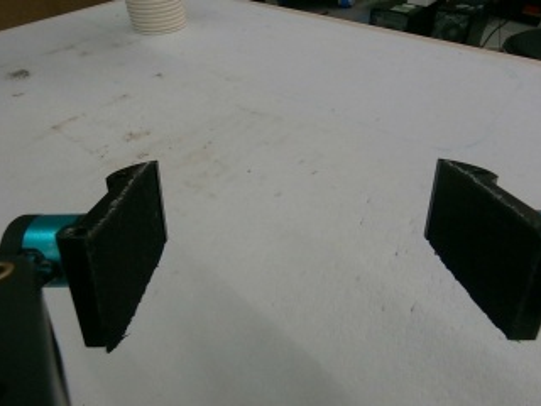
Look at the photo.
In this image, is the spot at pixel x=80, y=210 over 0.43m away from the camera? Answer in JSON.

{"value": false}

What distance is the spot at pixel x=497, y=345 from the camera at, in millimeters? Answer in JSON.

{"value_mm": 159}

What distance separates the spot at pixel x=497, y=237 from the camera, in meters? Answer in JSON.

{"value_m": 0.084}

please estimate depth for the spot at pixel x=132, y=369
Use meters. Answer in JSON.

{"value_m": 0.156}

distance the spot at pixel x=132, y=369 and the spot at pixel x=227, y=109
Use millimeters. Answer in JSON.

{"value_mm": 224}

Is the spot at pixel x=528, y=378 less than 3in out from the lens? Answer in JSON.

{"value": false}

